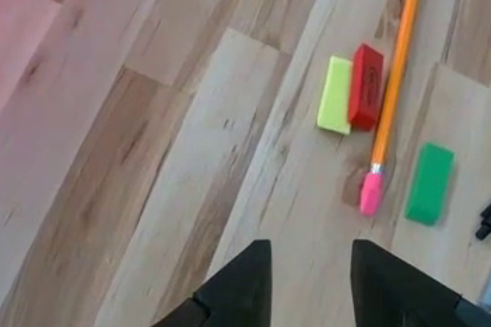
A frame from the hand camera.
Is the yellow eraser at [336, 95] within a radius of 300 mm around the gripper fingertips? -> Yes.
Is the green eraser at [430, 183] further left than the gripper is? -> No.
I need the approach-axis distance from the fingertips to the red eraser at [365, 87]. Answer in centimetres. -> It's 18.1 cm.
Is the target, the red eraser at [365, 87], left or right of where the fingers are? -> Right!
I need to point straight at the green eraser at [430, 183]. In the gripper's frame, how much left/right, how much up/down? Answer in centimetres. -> Shift 8.4 cm right and 4.0 cm down.
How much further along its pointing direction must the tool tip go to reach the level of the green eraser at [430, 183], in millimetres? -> 169 mm from the fingertips.
